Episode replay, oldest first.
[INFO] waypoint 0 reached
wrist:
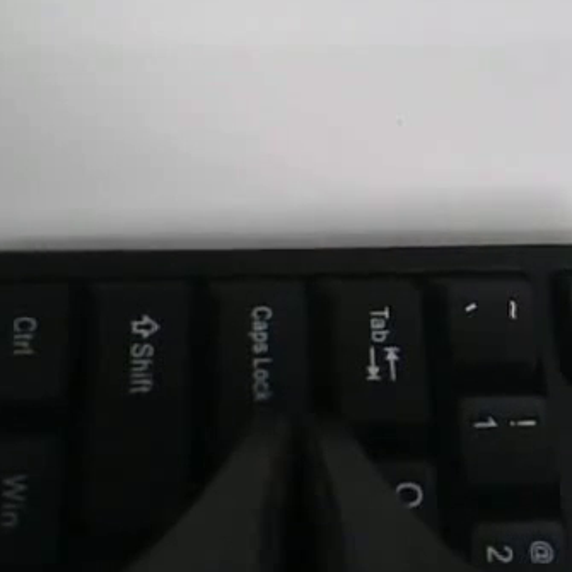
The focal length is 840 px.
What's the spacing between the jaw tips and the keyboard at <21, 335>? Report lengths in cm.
5.2
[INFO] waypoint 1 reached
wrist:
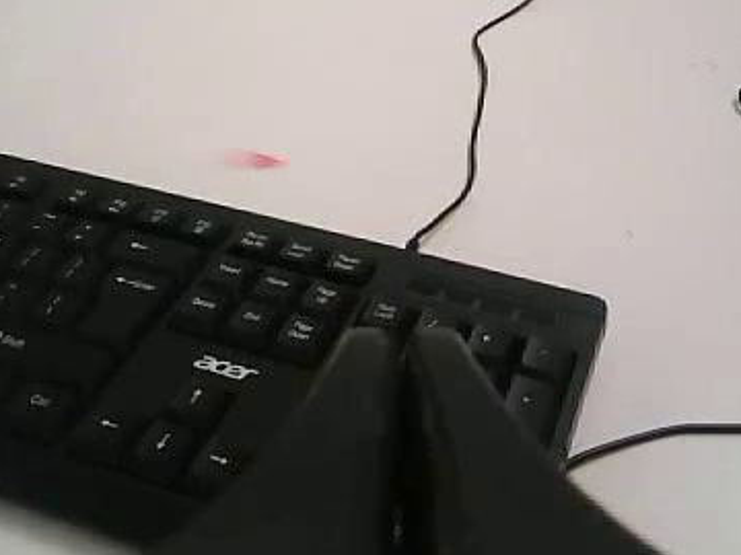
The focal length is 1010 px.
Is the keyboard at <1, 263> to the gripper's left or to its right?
left
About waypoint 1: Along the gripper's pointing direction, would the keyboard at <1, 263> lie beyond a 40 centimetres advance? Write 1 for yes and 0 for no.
0
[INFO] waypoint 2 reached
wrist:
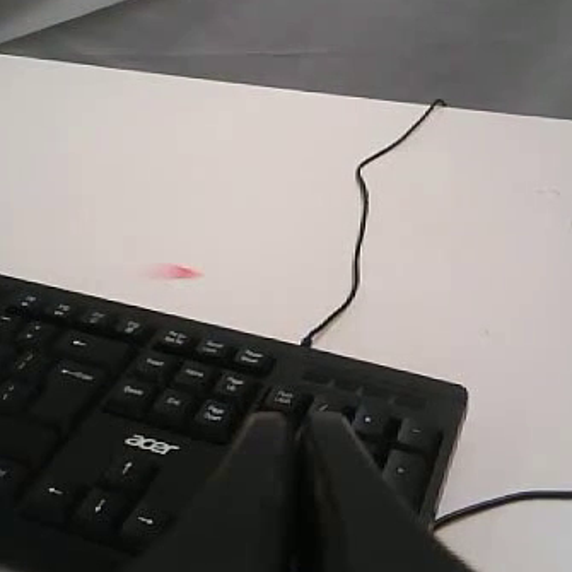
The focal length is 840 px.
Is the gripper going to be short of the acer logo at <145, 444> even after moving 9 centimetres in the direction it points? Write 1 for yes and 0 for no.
1
